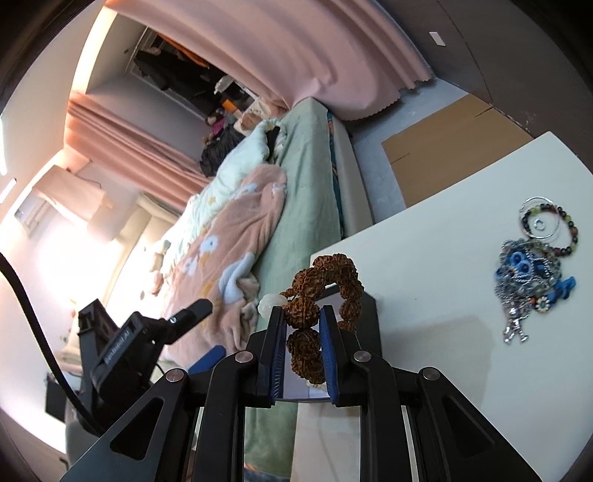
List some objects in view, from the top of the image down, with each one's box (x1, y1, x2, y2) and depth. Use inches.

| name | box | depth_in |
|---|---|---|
| cardboard sheet | [382, 95, 532, 207] | 29.5 |
| bed | [245, 99, 372, 478] | 21.3 |
| pink blanket | [163, 165, 286, 368] | 19.2 |

